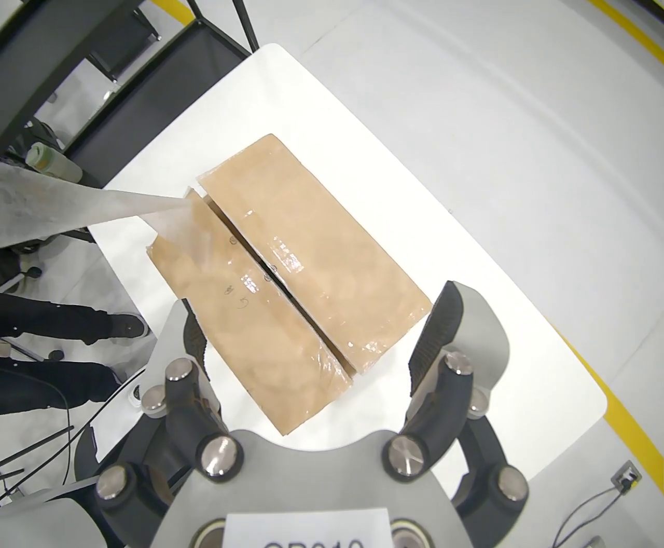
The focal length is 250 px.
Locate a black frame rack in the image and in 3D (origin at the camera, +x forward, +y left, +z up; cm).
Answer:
(156, 72), at (82.0, 58.9, 71.6)

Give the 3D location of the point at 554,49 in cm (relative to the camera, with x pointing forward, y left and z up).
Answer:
(105.1, -113.9, 111.9)

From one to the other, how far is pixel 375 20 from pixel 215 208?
5.199ft

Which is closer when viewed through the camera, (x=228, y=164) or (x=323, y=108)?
(x=228, y=164)

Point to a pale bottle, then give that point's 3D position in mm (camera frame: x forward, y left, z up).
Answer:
[52, 163], at (714, 846, 354)

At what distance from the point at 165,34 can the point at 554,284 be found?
2285 millimetres

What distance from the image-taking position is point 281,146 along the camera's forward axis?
32.6cm

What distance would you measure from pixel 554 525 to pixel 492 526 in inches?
58.89

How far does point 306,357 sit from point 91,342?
1.158 m

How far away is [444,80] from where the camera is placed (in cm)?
111.8

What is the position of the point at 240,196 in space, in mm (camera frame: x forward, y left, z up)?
(310, 104, 97)

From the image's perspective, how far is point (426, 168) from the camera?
1.094 meters

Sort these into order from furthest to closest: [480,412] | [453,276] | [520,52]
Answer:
[520,52], [453,276], [480,412]

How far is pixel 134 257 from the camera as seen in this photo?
52.2 centimetres

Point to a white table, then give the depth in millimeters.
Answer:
(394, 206), 463 millimeters

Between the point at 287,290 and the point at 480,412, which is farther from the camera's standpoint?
the point at 287,290

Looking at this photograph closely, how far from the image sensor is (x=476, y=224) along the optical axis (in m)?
1.042

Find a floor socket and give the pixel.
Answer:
[625, 475]

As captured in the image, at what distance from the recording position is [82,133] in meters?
0.817

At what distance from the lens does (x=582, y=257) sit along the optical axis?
964mm

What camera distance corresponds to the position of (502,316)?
0.421 meters
